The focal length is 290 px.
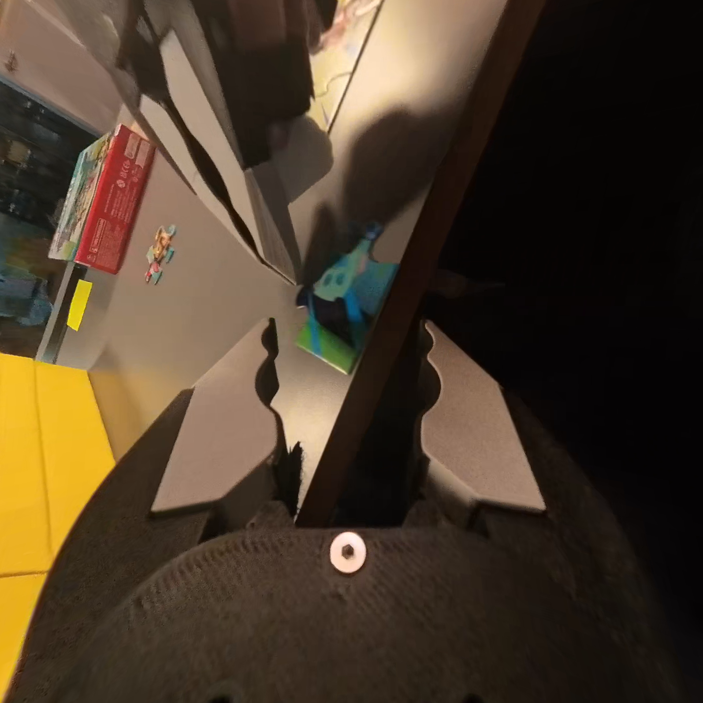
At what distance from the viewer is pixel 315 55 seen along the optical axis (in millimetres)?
211

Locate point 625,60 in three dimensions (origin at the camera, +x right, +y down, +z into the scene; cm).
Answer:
(12.5, -13.2, 13.4)

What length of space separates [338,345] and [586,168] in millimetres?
143

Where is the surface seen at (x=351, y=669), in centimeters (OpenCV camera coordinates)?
(0.0, 4.2, 3.9)

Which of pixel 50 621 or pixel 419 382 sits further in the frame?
pixel 419 382

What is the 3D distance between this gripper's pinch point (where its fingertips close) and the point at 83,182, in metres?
0.532

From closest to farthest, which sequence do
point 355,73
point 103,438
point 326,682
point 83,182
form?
point 326,682 → point 355,73 → point 103,438 → point 83,182

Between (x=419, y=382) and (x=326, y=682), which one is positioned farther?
(x=419, y=382)

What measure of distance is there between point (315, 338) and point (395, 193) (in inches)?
3.30

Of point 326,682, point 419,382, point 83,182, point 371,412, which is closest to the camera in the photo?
point 326,682

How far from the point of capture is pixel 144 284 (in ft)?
1.066

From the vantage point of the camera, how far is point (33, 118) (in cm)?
277.7

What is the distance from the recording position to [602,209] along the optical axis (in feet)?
0.441

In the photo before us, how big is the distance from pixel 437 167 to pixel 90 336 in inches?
19.20

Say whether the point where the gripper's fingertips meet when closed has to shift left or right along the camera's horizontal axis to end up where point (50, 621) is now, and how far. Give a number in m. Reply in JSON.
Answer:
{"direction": "left", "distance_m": 0.046}

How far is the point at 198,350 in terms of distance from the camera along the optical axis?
23.2 cm

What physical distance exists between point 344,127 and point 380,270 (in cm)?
10.4

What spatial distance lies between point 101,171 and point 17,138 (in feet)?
13.467

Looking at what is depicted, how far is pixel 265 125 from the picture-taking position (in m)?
0.116

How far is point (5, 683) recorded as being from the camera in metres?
0.139

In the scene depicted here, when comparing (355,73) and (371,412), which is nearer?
(371,412)

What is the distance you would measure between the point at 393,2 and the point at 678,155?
6.86 inches

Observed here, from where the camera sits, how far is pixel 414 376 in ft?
0.481

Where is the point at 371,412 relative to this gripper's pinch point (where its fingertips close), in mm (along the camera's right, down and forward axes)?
(10, 46, -1)

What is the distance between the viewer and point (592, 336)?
0.456 feet

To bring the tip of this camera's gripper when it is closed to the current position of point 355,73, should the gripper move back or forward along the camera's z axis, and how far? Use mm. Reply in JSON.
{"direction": "forward", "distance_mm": 30}

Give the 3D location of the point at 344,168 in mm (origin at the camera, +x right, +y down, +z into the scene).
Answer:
(-4, -107, 172)
